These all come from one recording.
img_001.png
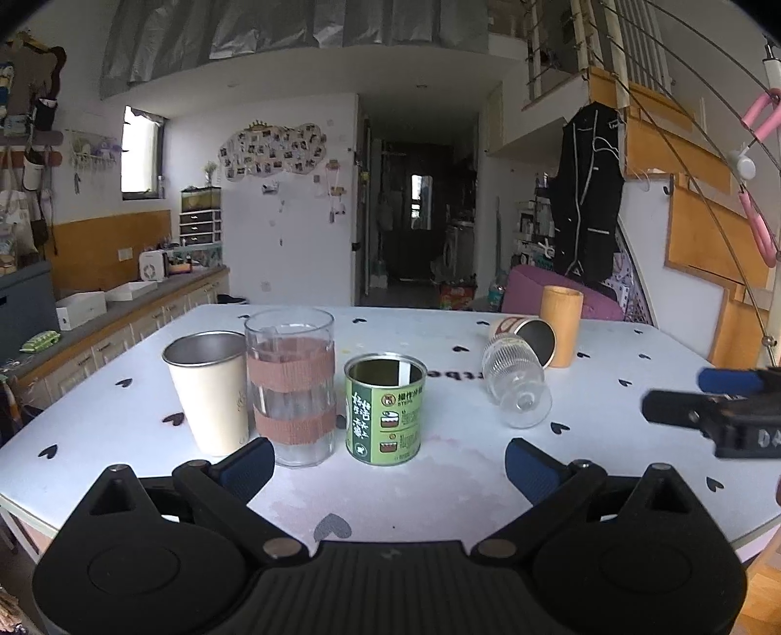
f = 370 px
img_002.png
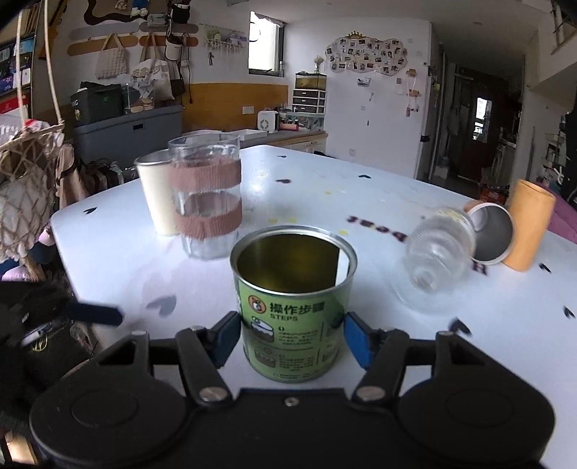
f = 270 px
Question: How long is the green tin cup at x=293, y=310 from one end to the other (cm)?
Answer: around 9.3 centimeters

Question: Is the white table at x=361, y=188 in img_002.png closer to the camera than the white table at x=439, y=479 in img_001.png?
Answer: no

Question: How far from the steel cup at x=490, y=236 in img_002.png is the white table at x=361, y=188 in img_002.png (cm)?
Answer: around 28.5 centimeters

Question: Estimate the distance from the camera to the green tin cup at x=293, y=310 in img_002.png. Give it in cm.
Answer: around 11.5 centimeters

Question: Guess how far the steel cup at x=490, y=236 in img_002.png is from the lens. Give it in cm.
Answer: around 29.2 centimeters

